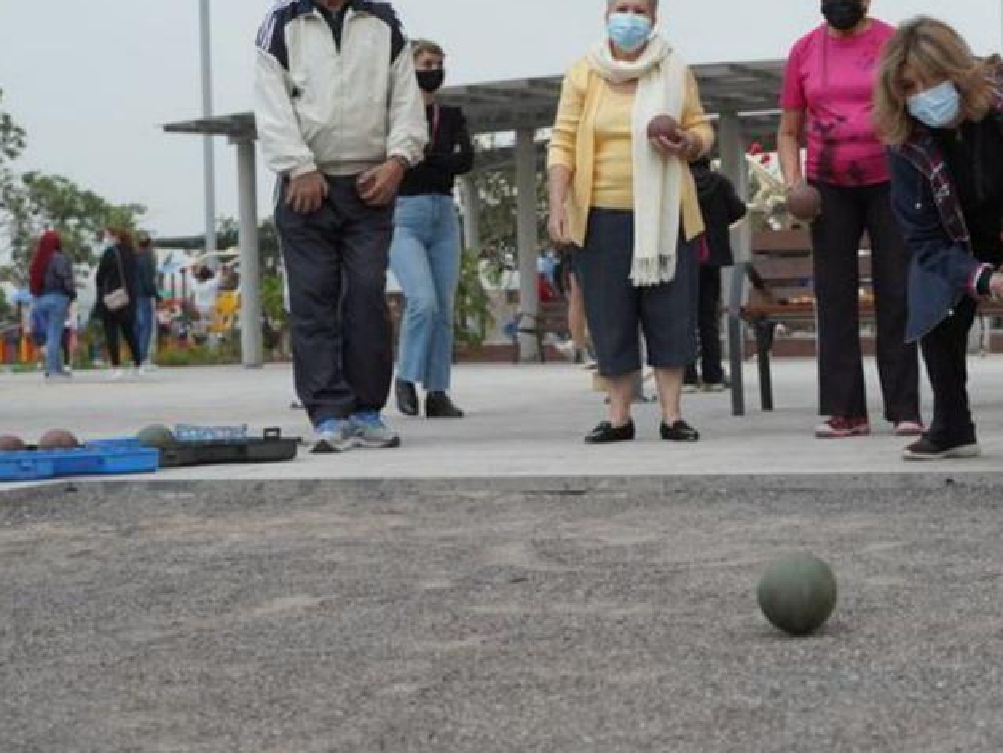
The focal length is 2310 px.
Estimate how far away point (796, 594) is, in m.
4.141
